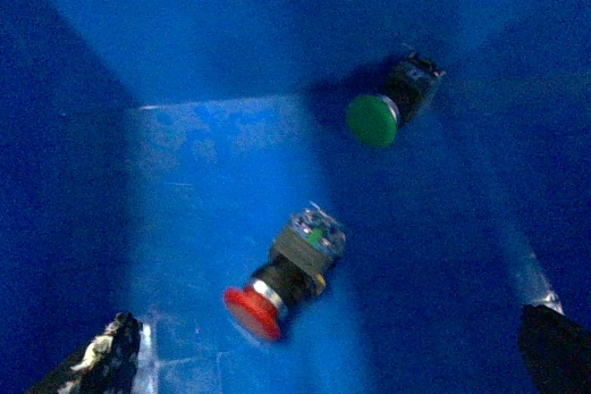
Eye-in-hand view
Question: How far does the camera sit from the green-capped button at pixel column 374, row 120?
Answer: 11.4 inches.

Question: How far to the side of the end effector does the red-capped button at pixel column 286, row 274 lie?
Answer: 0.5 inches to the left.

Question: Determine whether the green-capped button at pixel column 374, row 120 is positioned to the right of the gripper in the frame. Answer yes or no.
Answer: Yes.

Question: Approach-axis distance from fingertips to the red-capped button at pixel column 286, row 274, please.
Answer: Approximately 4.6 inches.

